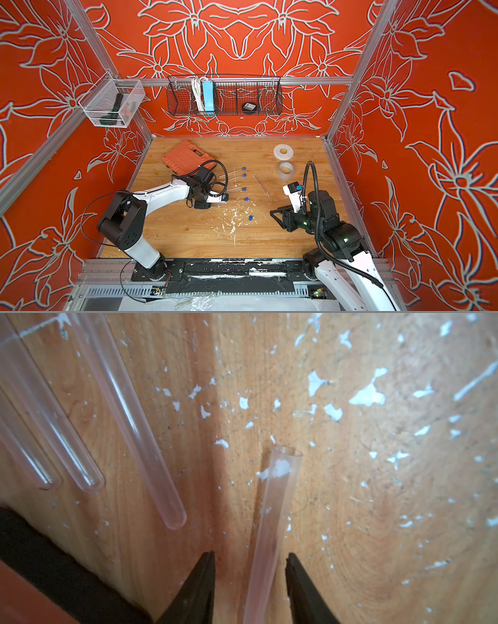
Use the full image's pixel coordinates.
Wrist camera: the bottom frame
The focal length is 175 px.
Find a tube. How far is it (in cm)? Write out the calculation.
Location: (271, 506)
Endpoints: (257, 533), (282, 539)
Apparent span = √((282 - 257)² + (539 - 533)²) = 26 px
Real span ≈ 1.6 cm
Distance from the camera = focal length · real span / apparent span = 175 · 1.6 / 26 = 10.8 cm
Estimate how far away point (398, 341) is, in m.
0.070
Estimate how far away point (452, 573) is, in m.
0.093
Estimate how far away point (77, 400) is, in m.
0.111
